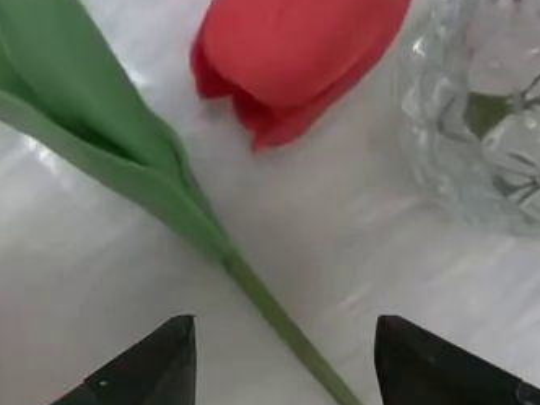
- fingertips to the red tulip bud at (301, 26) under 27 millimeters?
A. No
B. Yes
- A.
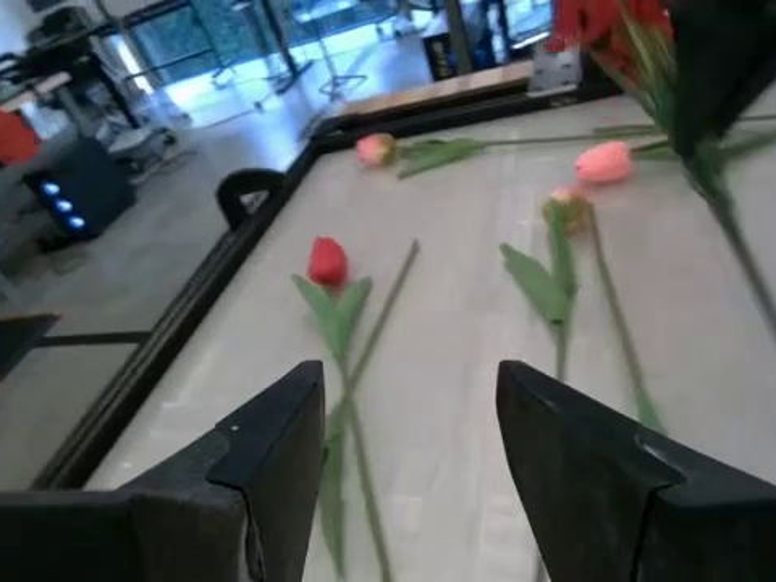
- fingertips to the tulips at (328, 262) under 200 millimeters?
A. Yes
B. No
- B.
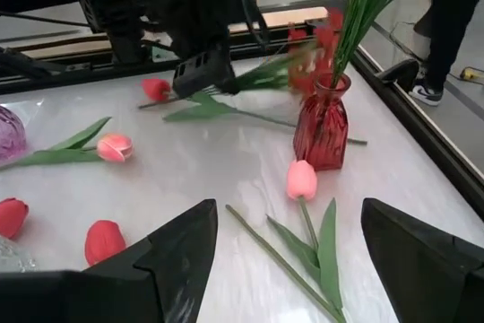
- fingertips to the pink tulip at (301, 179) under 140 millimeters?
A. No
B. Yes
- A.
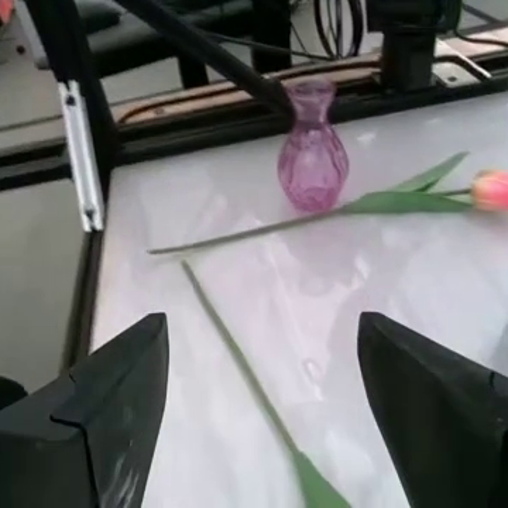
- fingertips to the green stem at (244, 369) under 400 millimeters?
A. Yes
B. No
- A.
